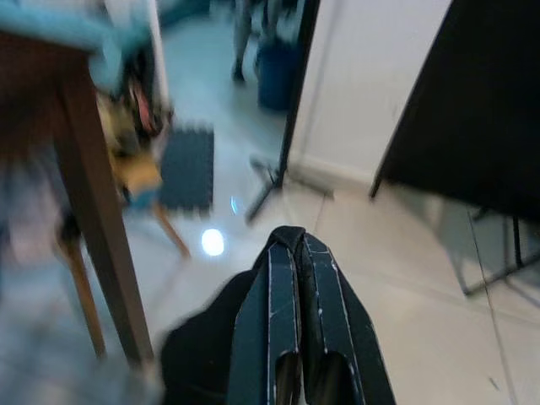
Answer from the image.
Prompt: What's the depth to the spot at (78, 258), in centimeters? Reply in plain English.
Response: 65.1 centimeters.

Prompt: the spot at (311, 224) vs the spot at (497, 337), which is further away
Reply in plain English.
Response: That would be the spot at (311, 224).

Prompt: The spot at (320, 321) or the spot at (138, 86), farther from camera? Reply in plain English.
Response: The spot at (138, 86) is further away.

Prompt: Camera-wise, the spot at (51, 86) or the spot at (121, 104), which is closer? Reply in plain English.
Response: Looks like the spot at (51, 86).

